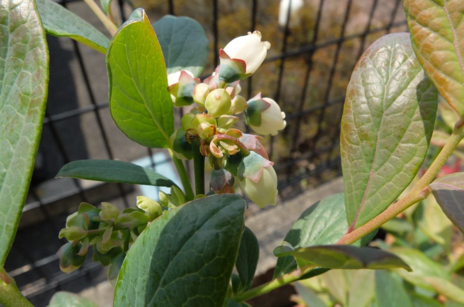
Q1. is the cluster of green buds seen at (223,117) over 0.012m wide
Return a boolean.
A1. True

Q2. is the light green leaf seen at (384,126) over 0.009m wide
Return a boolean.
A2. True

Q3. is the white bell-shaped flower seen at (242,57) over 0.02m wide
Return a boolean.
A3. False

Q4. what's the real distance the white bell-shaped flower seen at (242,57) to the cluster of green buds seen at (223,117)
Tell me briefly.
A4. roughly 0.017m

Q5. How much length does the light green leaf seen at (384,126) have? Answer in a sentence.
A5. It's 0.048m long.

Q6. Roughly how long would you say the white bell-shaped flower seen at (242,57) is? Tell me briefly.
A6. Somewhere around 0.014m.

